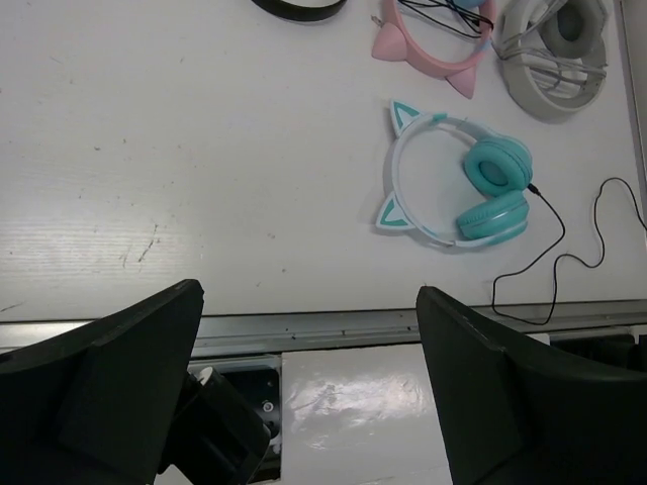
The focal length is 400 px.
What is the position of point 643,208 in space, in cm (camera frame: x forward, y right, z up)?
(73.0, 59.5, 7.0)

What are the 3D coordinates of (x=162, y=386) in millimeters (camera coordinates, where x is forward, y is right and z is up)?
(115, -47, -41)

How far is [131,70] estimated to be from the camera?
40.2 centimetres

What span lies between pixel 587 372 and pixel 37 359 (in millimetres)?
101

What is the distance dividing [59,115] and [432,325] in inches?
15.82

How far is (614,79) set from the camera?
747mm

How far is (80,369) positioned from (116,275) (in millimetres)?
331

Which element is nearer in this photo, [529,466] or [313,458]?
[529,466]

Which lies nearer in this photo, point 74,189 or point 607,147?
point 74,189

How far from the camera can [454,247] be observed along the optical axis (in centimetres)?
53.8

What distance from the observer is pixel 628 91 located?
0.77 m

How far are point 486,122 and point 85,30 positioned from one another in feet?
1.72

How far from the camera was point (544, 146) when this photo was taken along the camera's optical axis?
639 millimetres

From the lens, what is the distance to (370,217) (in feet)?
1.61

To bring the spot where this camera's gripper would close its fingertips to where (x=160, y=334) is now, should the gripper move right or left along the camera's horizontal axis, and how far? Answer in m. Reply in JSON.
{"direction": "left", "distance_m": 0.041}

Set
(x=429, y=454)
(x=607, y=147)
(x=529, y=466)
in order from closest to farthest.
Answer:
(x=529, y=466), (x=429, y=454), (x=607, y=147)

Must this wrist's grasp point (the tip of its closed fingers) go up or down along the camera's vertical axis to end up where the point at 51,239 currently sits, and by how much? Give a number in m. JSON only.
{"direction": "up", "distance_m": 0.022}

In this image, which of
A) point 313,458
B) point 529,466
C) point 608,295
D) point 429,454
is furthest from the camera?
point 608,295

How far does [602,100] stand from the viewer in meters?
0.72

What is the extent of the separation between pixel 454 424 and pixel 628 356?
0.61 m

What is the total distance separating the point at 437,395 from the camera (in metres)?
0.13

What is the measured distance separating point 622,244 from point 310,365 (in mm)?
609

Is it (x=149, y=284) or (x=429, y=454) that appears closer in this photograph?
(x=149, y=284)

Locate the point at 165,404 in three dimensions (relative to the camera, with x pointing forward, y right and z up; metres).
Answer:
(0.118, -0.047, -0.047)

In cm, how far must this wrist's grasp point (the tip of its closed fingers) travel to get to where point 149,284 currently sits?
28.5

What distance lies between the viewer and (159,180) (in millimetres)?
399

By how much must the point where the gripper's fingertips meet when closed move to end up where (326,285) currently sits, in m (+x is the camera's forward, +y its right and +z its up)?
(0.307, 0.009, -0.028)
